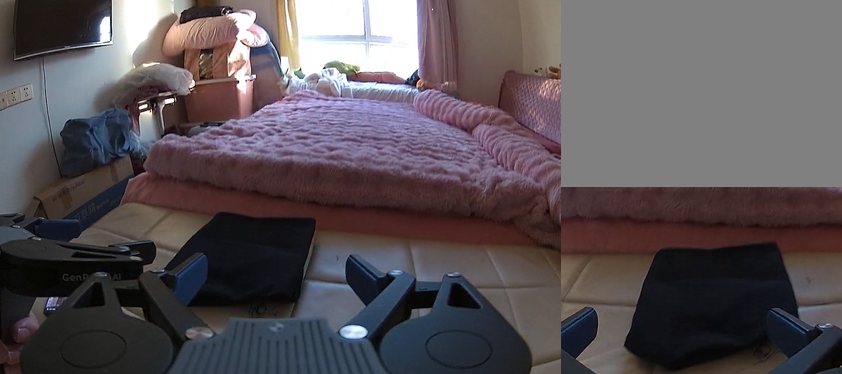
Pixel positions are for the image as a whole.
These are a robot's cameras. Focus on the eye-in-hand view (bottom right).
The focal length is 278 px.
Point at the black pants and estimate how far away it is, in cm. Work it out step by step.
Pixel: (713, 304)
Edge pixels: (634, 311), (796, 302)
Size in the image = sqrt((796 - 634)^2 + (311 - 302)^2) = 162 px
True size: about 24.5 cm
Depth = focal length * true size / size in the image = 278 * 24.5 / 162 = 42.0 cm
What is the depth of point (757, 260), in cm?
48.4
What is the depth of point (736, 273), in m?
0.467
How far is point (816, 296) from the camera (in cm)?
43.7
